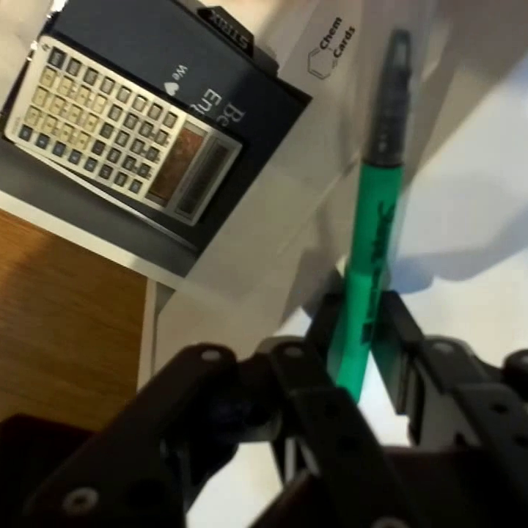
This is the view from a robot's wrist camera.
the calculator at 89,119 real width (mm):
72
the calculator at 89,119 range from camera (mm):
336
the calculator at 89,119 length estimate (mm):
136
